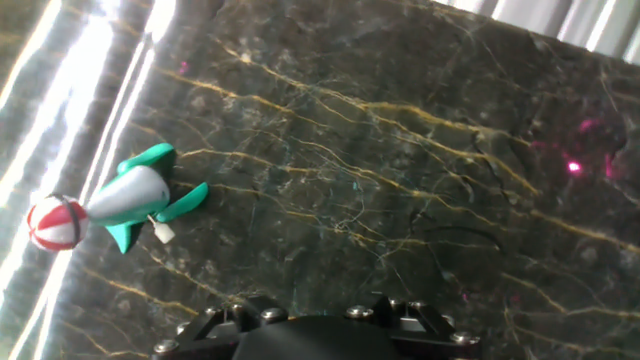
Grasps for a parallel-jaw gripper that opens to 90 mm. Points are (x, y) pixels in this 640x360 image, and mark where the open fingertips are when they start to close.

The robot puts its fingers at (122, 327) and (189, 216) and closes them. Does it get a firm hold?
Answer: No

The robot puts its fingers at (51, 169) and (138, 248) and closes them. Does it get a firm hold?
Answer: Yes

